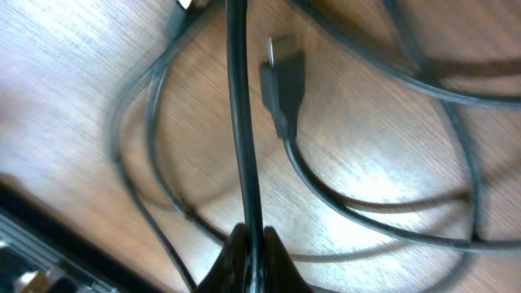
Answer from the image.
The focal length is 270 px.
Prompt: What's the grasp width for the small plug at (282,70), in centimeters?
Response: Maybe 2.1 centimeters.

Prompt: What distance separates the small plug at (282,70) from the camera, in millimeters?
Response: Maybe 122 millimeters.

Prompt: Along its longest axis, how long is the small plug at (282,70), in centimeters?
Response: 5.1 centimeters.

